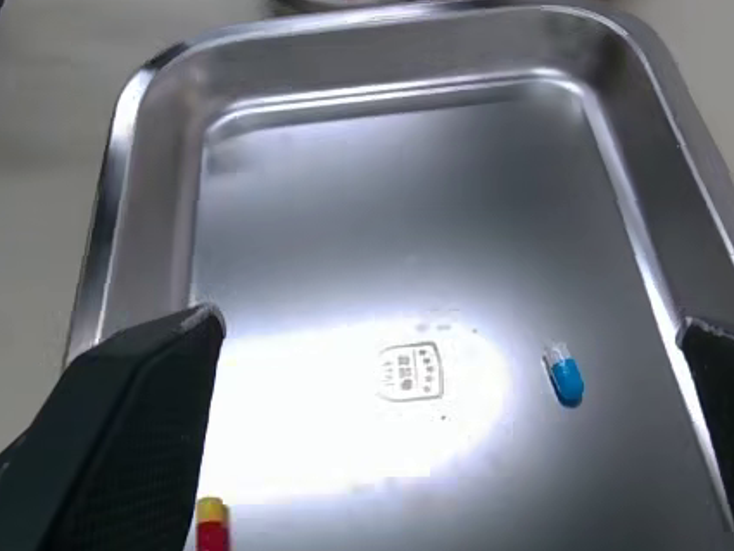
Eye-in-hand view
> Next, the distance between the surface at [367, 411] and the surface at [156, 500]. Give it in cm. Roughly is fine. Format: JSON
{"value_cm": 14}
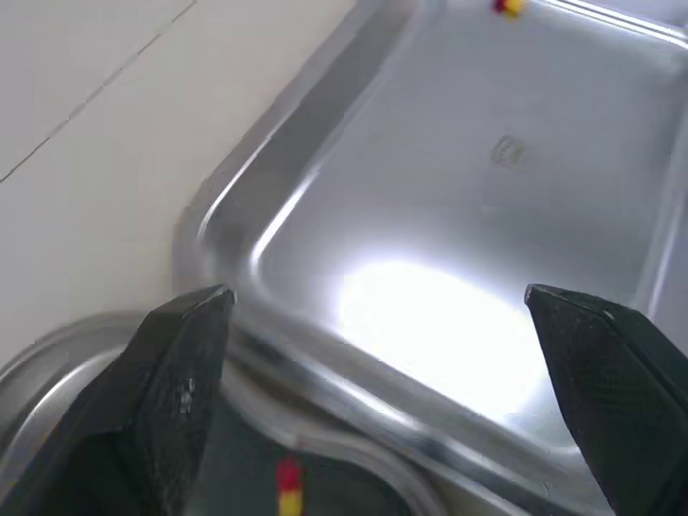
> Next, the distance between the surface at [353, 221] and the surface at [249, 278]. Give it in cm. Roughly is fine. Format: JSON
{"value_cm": 5}
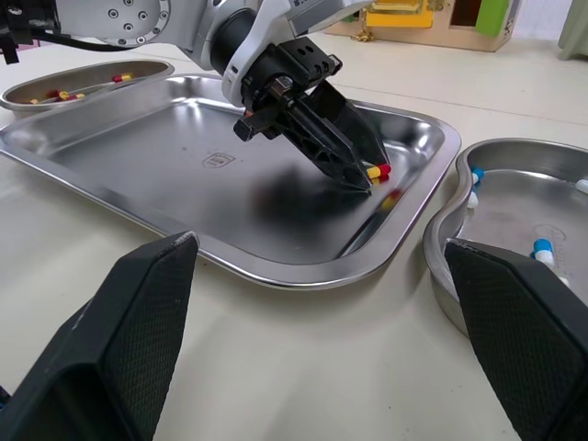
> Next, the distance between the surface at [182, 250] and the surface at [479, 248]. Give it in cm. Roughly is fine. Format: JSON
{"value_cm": 7}
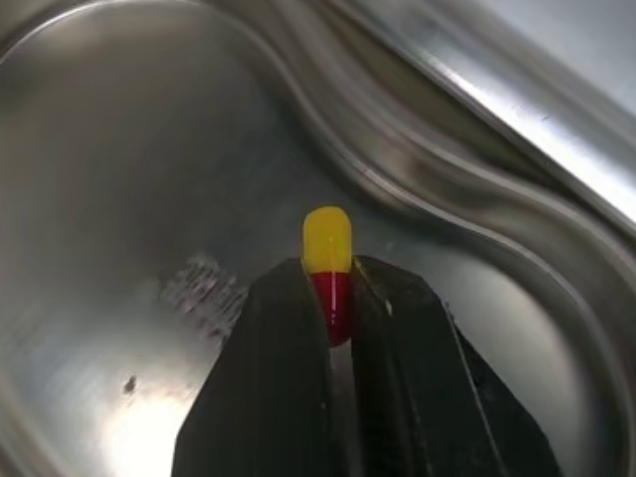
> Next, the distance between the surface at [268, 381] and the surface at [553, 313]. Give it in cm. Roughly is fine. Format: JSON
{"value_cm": 8}
